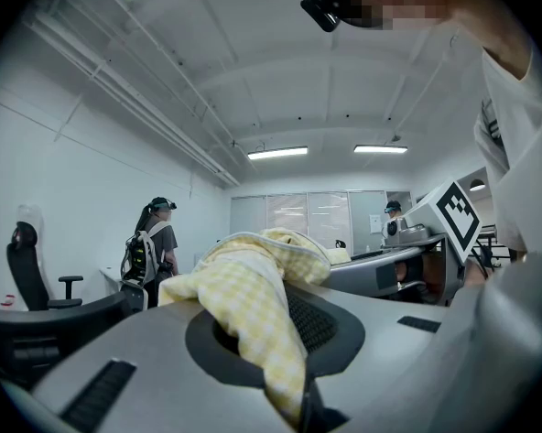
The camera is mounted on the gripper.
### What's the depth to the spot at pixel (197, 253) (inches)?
100.7 in.

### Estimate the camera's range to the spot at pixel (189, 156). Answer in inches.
96.3 in.

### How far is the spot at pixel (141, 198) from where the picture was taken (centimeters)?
149.5 cm.

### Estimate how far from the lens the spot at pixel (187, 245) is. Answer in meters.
2.330 m.

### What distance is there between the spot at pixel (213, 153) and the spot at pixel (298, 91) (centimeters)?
216.1 cm.

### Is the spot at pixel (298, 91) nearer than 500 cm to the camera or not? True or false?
True.

